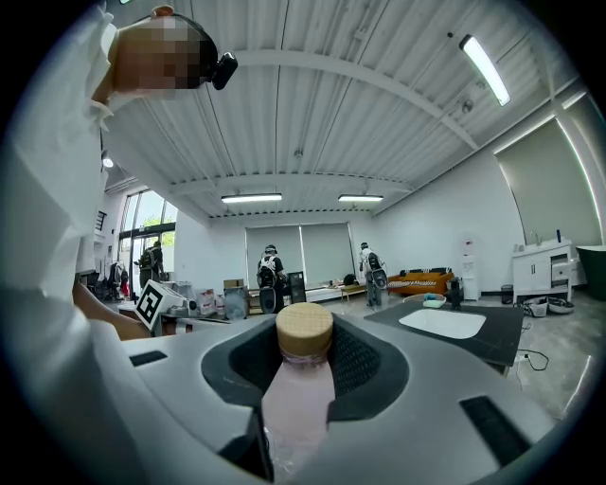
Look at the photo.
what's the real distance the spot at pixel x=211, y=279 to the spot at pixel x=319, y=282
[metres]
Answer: 3.47 meters
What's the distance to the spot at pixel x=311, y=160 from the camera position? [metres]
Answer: 2.32 meters
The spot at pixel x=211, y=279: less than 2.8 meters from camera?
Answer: no
